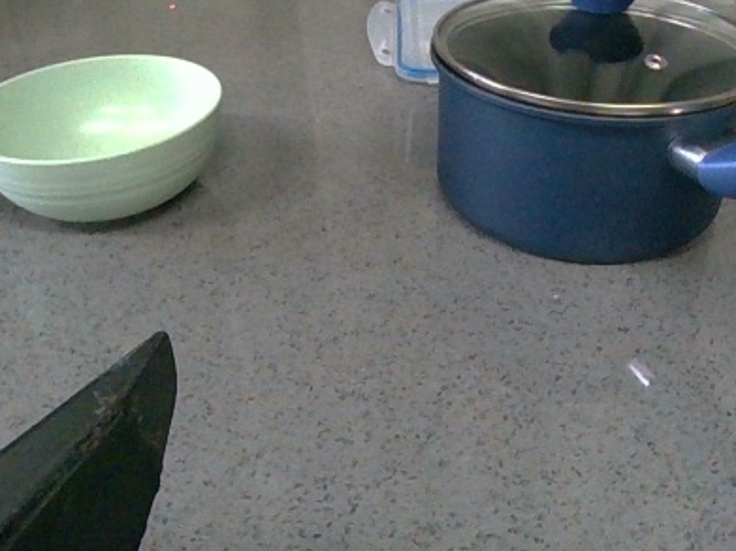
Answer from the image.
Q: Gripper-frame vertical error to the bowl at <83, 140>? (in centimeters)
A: Move the gripper 13.7 cm down.
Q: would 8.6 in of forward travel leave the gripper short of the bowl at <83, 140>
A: Yes
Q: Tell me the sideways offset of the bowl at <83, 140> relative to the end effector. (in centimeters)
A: Best guess: 21.1 cm left.
